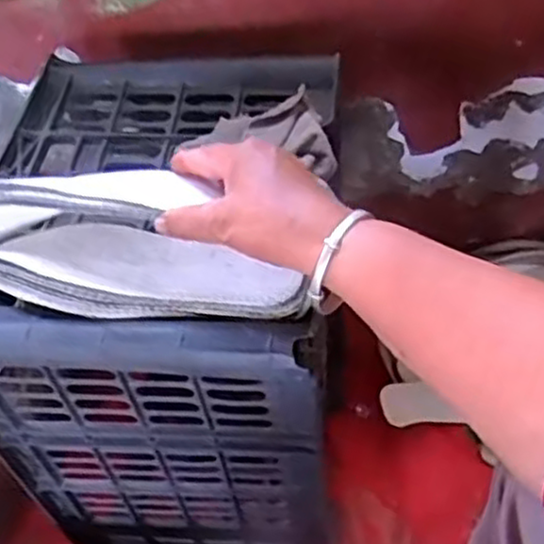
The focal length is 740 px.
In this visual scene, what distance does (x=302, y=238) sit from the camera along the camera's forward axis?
399 millimetres

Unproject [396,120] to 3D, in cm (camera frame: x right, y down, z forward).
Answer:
(15.1, -18.3, 90.4)

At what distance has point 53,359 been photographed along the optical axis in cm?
50.0

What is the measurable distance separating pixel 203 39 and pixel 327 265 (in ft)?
1.610

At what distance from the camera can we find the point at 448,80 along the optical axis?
860 mm

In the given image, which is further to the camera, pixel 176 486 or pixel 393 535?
pixel 393 535

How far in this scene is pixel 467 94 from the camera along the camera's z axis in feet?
2.881

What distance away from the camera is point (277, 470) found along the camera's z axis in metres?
0.629

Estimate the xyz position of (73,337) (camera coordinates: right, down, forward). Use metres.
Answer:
(-0.133, 0.044, 0.496)

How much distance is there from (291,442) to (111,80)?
36.8cm

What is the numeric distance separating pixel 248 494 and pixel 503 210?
570 mm

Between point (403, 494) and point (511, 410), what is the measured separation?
1.956ft

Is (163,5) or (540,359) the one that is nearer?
(540,359)

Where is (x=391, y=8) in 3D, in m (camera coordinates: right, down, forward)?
(0.125, -0.274, 0.786)

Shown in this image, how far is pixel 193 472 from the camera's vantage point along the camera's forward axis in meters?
0.647

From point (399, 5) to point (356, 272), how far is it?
0.488 metres

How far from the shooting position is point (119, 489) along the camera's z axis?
68.5 cm

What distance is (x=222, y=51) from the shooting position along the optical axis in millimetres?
824

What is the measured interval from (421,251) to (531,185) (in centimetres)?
65.2

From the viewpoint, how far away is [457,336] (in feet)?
1.242

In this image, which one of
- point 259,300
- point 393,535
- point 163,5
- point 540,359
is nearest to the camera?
point 540,359

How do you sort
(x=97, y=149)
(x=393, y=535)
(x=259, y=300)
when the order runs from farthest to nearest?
(x=393, y=535) > (x=97, y=149) > (x=259, y=300)

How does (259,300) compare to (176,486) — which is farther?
(176,486)
